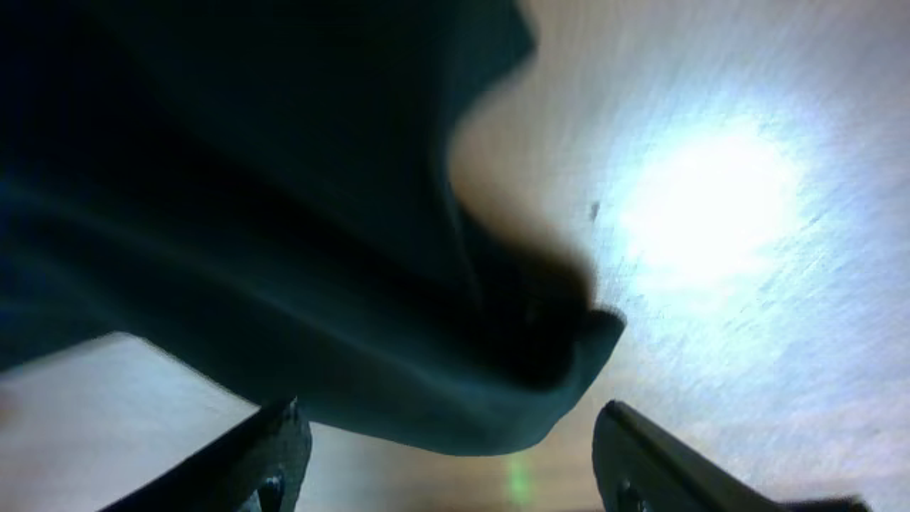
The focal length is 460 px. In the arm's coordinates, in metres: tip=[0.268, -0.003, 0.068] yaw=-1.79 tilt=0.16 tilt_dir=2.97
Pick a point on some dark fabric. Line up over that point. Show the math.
Dark fabric: pixel (235, 225)
Spot straight below the gripper: (450, 230)
Offset right in the image: about -0.073 m
Offset up in the image: about 0.003 m
Image right, in the arm's axes = (cos(yaw), sin(yaw)) = (cos(-1.79), sin(-1.79)) = (-0.217, -0.976)
Image up, in the arm's axes = (-sin(yaw), cos(yaw)) = (0.976, -0.217)
Move = offset right * image right + offset up * image up = -0.073 * (-0.217, -0.976) + 0.003 * (0.976, -0.217) = (0.019, 0.071) m
New position = tip + move = (0.268, -0.003) + (0.019, 0.071) = (0.287, 0.068) m
Distance to move = sqrt(0.019^2 + 0.071^2) = 0.073 m
Lined up before the move (within 0.02 m)? 0.073 >= 0.02, so no
